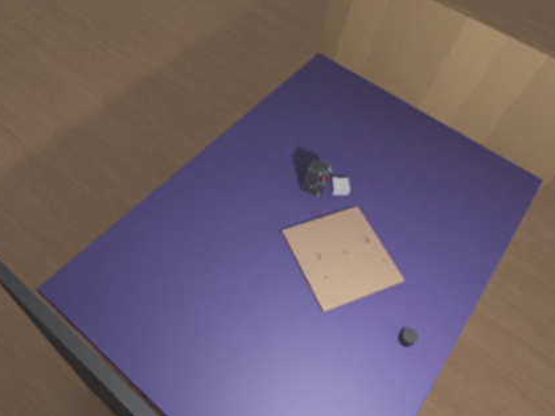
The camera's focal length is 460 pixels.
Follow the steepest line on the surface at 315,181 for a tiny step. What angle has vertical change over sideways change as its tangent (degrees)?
90
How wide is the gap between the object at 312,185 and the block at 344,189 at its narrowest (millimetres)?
18
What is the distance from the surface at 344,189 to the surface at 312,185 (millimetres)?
83
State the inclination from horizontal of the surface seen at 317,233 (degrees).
0
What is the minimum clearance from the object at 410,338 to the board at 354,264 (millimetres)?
95
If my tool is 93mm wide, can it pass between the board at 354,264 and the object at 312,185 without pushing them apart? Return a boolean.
false
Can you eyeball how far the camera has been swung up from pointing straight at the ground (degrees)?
34
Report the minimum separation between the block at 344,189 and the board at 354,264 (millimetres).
42
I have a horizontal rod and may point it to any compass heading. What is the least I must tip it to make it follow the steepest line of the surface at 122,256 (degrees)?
0
